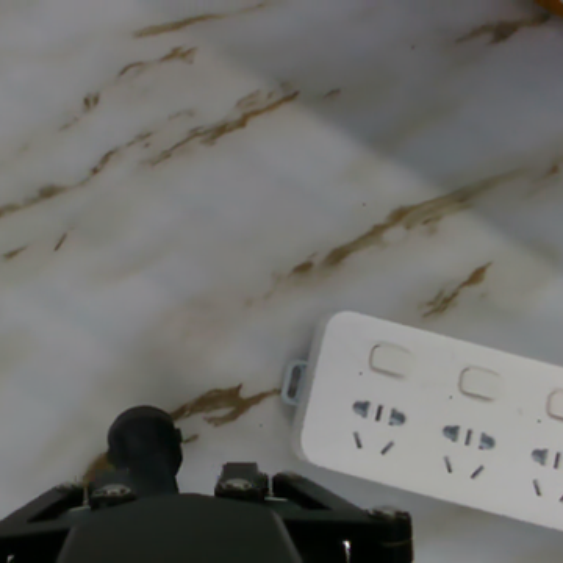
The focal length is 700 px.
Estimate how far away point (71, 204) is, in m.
0.36
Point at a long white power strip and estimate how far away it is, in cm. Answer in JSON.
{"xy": [529, 440], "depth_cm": 32.3}
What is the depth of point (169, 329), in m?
0.35
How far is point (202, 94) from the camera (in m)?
0.37
